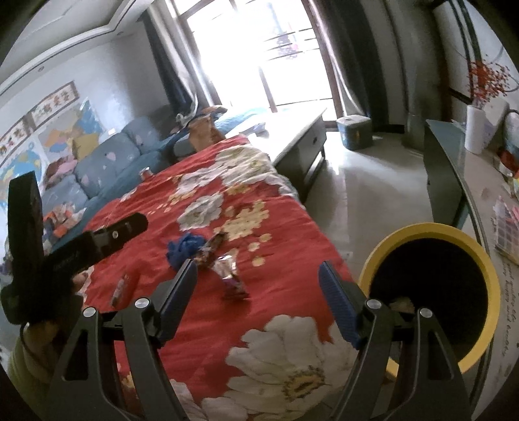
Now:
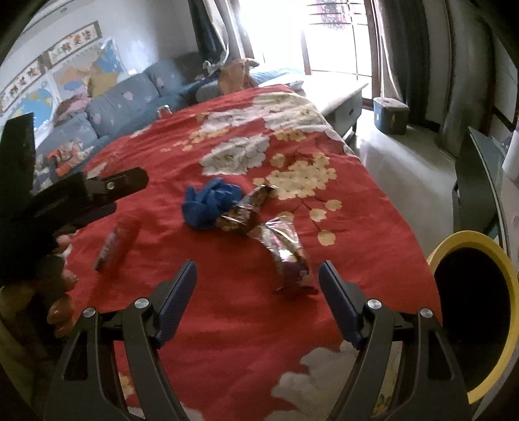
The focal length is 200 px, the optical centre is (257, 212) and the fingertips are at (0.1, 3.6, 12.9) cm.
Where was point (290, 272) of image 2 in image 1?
[230, 286]
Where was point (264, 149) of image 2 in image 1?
[220, 204]
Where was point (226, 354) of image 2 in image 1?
[196, 342]
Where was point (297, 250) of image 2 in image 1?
[233, 271]
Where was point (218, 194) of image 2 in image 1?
[188, 243]
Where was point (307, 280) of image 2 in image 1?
[240, 288]
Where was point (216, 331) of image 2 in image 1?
[190, 329]
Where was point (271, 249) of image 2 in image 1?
[219, 274]
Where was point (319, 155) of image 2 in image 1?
[257, 202]
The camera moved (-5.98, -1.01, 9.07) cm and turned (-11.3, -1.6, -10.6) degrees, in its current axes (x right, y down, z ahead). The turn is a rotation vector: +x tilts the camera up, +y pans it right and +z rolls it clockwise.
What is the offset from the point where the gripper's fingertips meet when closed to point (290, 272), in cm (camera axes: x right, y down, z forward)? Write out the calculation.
Match in image 1: (230, 286)
Lens distortion: too large to triangulate
Depth ≈ 13.2 cm
Right of the camera = (x - centre x) × depth / focal length = (290 - 257) × 13.2 / 200 = 2.2 cm
Down from the camera = (y - centre y) × depth / focal length = (272 - 212) × 13.2 / 200 = 4.0 cm
Offset = (right, down, depth) - fingertips = (2.2, 4.0, 13.2) - (0.1, 3.6, 12.9) = (2.1, 0.4, 0.3) cm
If I closed now, would that point be between the fingertips? maybe
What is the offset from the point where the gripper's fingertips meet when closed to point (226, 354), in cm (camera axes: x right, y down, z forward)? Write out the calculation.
Match in image 1: (196, 342)
Lens distortion: large, but it has little effect on this depth
Without the rotation = (196, 342) rotated by (11.3, 1.6, 10.6) degrees = (190, 280)
Shift in y = 280 - 354 = -74 px
Pixels from centre = 280 - 212 = 68 px
Depth = (focal length × move down - pixels from centre × move ahead) / shift = (200 × (-1.01) - 68 × 9.07) / (-74) = (-202 - 616.76) / (-74) = -818.76 / (-74) = 11.1 cm
Right of the camera ≈ -2.2 cm
Down from the camera ≈ 9.8 cm
Offset = (right, down, depth) - fingertips = (-2.2, 9.8, 11.1) - (0.1, 3.6, 12.9) = (-2.3, 6.2, -1.8) cm
If I closed now, would that point be between the fingertips? no
